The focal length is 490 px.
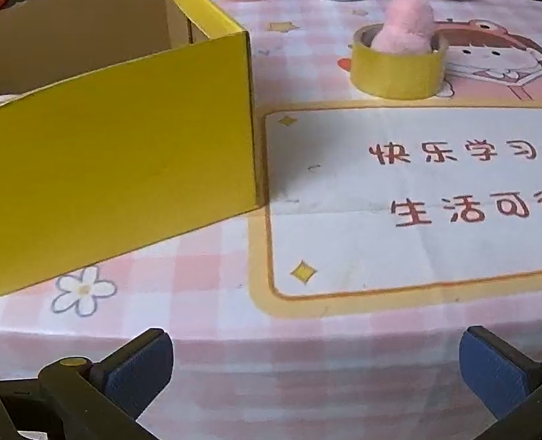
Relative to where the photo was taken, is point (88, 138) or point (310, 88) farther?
point (310, 88)

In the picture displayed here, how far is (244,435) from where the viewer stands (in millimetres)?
312

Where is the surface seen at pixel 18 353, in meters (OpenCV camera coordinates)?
(-0.153, 0.079, 0.259)

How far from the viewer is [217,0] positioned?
2.019 feet

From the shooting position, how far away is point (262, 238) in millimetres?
291

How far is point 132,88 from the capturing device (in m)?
0.22

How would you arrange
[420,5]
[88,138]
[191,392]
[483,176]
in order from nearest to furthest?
[88,138] → [191,392] → [483,176] → [420,5]

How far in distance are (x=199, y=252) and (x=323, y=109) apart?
175 mm

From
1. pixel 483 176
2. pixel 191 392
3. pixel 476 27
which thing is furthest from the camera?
pixel 476 27

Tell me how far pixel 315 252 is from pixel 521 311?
0.401 feet

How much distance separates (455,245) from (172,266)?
16.7cm

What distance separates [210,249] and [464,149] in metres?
0.21

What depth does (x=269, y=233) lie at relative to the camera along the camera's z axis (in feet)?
0.96

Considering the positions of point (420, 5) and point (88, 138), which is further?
point (420, 5)

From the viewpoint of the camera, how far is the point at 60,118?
0.21 m

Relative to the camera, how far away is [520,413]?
0.07 metres

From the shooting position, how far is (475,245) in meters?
0.28

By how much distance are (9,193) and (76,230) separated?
0.151 ft

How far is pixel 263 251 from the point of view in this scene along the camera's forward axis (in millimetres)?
283

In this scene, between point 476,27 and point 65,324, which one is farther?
point 476,27

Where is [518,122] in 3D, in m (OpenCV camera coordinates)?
(0.212, -0.085, 0.377)

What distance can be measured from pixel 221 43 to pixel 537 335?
0.23 metres

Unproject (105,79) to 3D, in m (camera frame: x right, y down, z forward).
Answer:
(-0.077, -0.064, 0.210)
